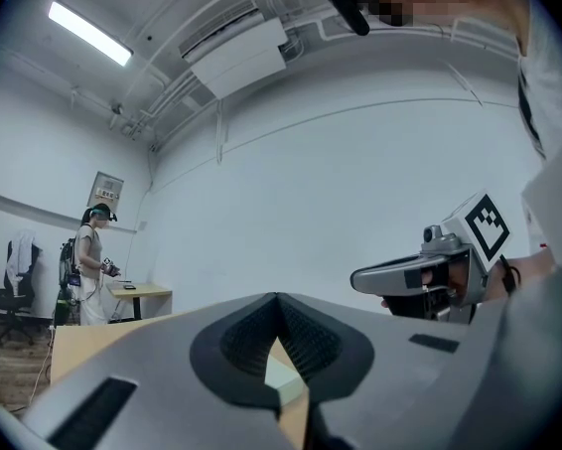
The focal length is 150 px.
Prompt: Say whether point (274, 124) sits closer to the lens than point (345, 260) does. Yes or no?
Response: No

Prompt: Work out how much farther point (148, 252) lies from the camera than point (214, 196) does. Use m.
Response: 0.42

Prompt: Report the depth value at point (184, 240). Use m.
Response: 1.43

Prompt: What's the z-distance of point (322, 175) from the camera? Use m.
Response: 0.97

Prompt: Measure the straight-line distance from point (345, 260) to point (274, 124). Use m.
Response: 1.29

